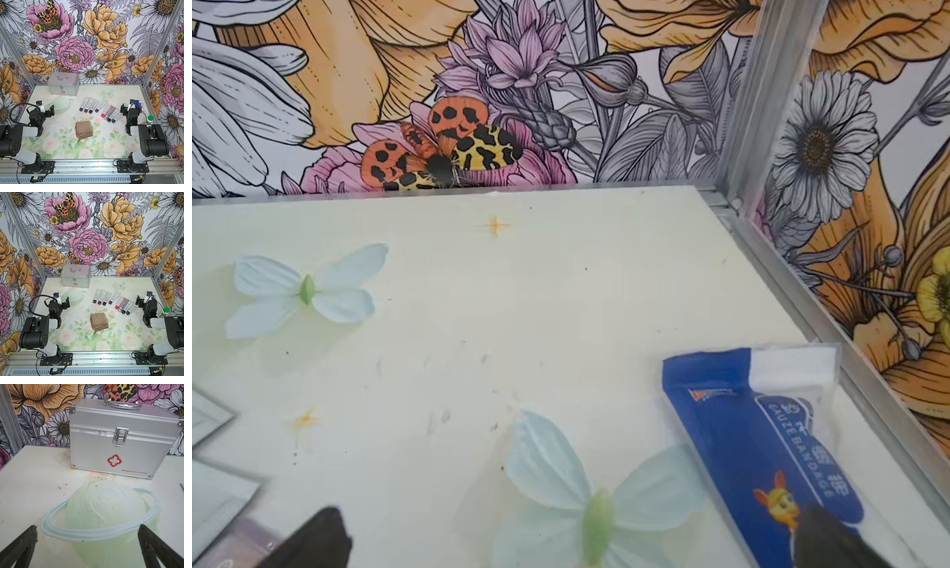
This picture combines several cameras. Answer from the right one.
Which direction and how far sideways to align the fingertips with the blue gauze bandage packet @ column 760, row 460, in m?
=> right 0.098 m
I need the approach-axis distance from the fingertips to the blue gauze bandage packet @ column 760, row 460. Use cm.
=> 10.7 cm
